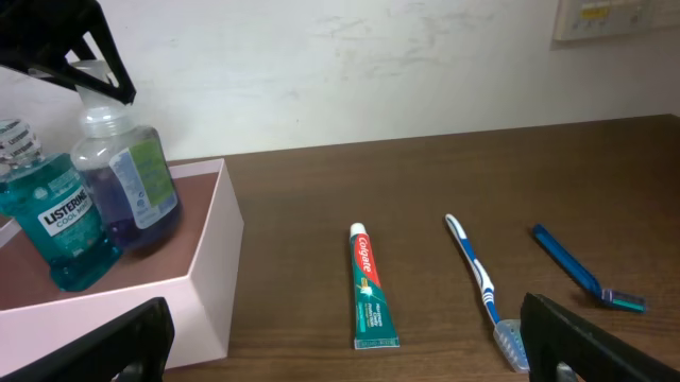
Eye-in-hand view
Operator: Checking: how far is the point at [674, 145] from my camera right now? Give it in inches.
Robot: approximately 19.6 inches
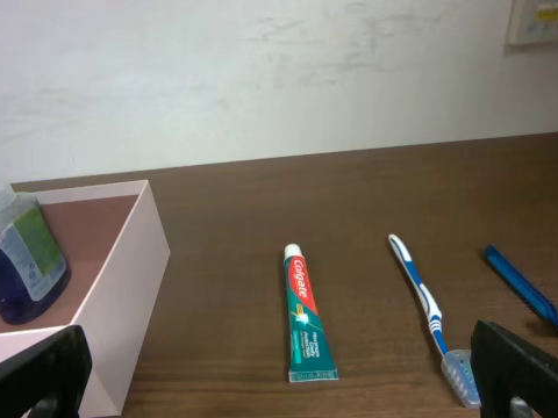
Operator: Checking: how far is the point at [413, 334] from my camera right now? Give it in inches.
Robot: approximately 11.7 inches
